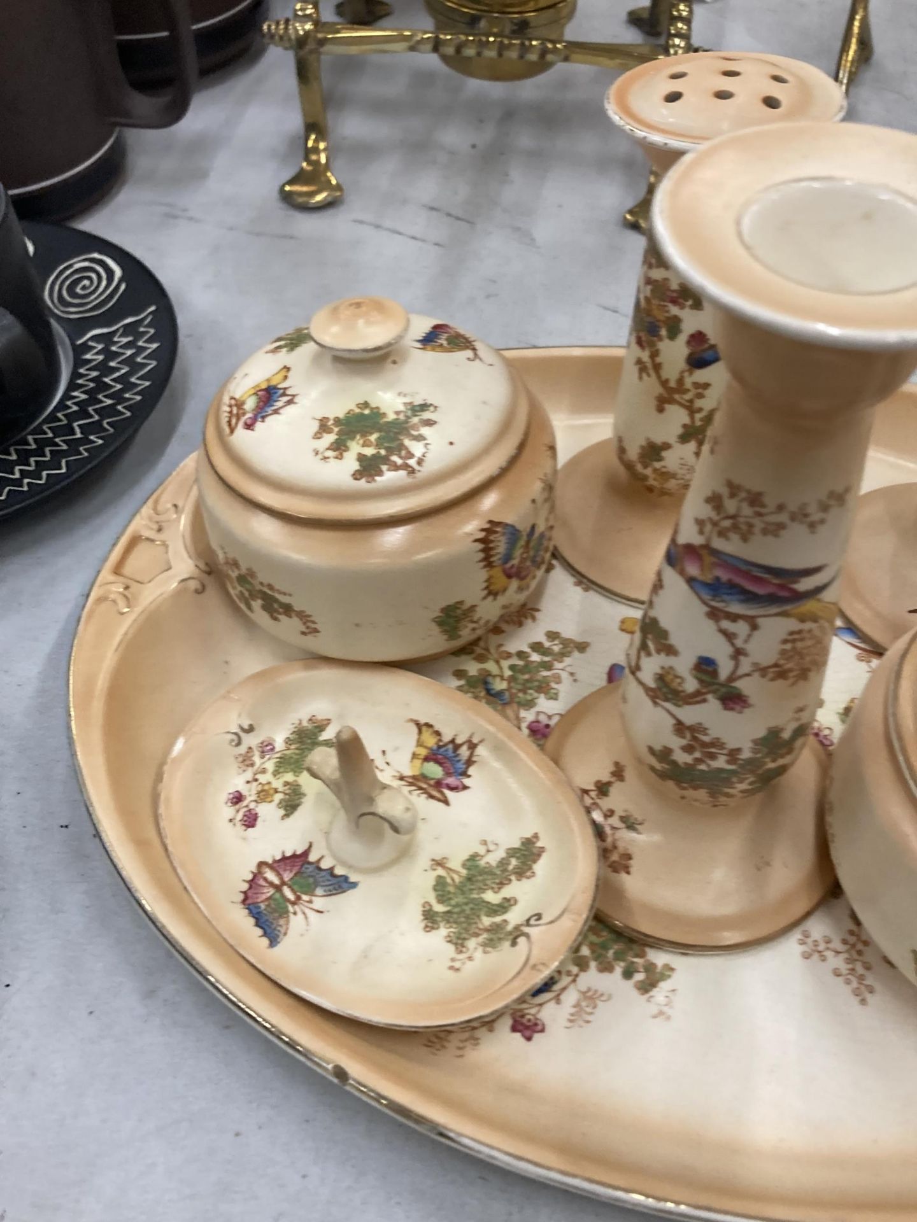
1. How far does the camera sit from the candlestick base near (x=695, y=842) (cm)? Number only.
36.5
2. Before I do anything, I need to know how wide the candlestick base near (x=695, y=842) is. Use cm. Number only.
7.8
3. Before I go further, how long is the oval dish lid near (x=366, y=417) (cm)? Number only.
8.2
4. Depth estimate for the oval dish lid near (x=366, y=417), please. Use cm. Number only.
36.1
